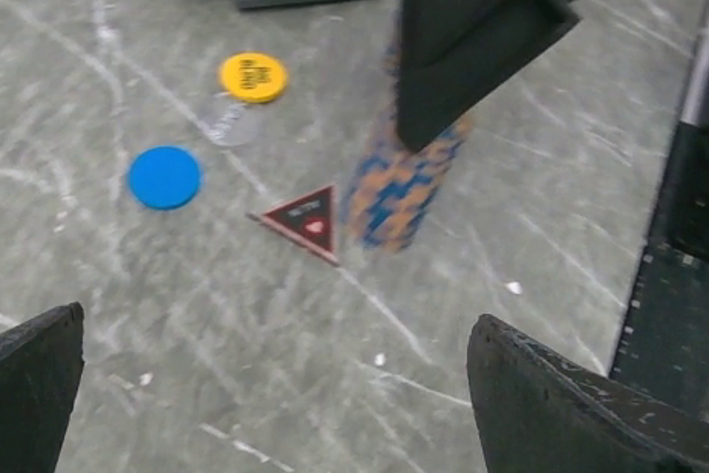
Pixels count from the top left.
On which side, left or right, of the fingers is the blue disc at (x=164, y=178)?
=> left
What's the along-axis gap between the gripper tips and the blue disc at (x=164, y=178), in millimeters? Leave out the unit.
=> 246
